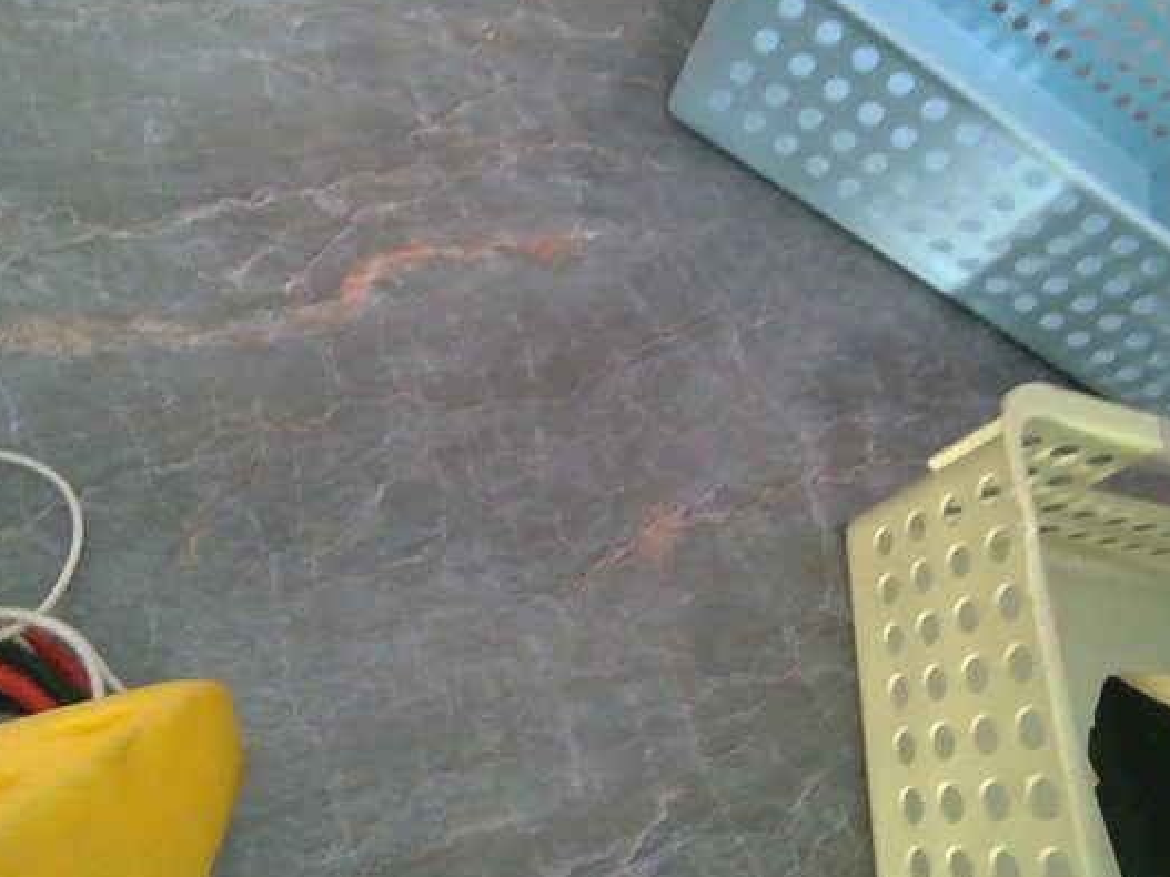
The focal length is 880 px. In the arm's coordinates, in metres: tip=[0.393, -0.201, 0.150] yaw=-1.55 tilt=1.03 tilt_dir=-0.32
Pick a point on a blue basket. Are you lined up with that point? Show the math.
Blue basket: at (929, 89)
Where the gripper would land if lowered vertically: (378, 795)
Offset right in the image ≈ 0.129 m
Offset up in the image ≈ 0.211 m
Image right, in the arm's axes = (cos(yaw), sin(yaw)) = (cos(-1.55), sin(-1.55)) = (0.021, -1.000)
Image up, in the arm's axes = (-sin(yaw), cos(yaw)) = (1.000, 0.021)
Move = offset right × image right + offset up × image up = 0.129 × (0.021, -1.000) + 0.211 × (1.000, 0.021) = (0.214, -0.125) m
Goal = tip + move = (0.393, -0.201) + (0.214, -0.125) = (0.607, -0.326) m
Distance to move = √(0.214² + (-0.125)²) = 0.248 m
Lined up (within 0.02 m)? 0.248 ≥ 0.02, so no
